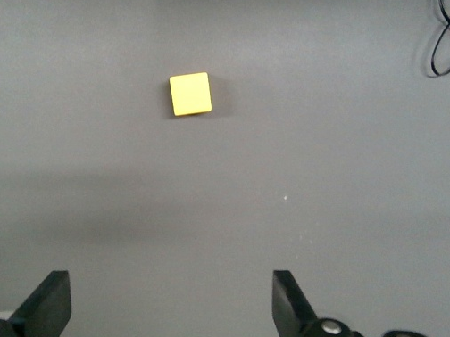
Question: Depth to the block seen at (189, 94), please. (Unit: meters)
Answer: Around 0.454 m.

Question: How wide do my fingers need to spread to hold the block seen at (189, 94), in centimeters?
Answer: 5.3 cm

